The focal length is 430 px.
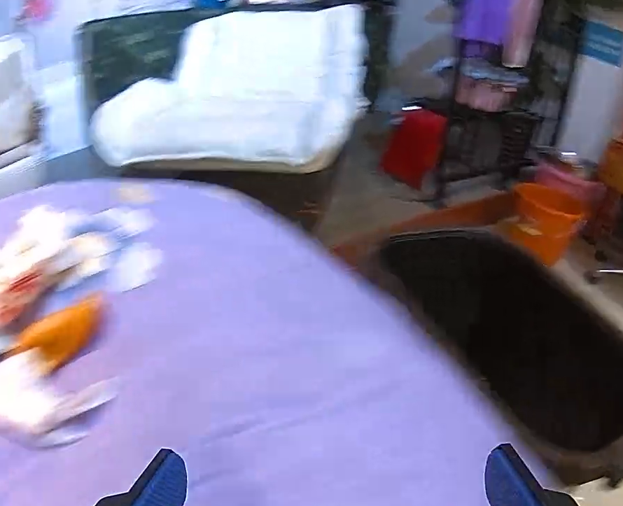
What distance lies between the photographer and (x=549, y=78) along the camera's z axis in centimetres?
187.2

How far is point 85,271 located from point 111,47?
1965 mm

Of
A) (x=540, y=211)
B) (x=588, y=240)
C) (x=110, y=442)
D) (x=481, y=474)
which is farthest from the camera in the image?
(x=588, y=240)

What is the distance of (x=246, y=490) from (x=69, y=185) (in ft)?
1.231

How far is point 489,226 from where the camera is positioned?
5.893ft

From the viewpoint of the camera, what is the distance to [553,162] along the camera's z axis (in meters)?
1.725

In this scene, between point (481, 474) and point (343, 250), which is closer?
point (481, 474)

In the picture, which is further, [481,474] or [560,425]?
[560,425]

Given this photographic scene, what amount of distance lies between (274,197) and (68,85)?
159.3 centimetres

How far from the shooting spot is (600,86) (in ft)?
5.613

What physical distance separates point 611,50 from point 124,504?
239.9cm

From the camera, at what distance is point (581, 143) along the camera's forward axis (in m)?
1.903

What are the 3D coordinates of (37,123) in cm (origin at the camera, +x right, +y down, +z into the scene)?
(-82.5, -43.3, 107.8)

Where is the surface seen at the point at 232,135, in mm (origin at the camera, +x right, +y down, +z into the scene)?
(-215, -327, 1141)

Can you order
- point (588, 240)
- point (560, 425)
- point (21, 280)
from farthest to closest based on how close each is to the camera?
point (588, 240)
point (560, 425)
point (21, 280)

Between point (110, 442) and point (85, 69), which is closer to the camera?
point (110, 442)

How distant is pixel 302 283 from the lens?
28.1 centimetres

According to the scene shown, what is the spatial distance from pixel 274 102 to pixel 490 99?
2.632 feet

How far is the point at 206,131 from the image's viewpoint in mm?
1148

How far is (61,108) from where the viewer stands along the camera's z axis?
2.058m

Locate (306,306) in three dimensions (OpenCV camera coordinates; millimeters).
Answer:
(-3, 32, 260)

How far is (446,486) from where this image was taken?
0.155 m

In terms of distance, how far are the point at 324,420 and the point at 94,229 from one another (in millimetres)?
257
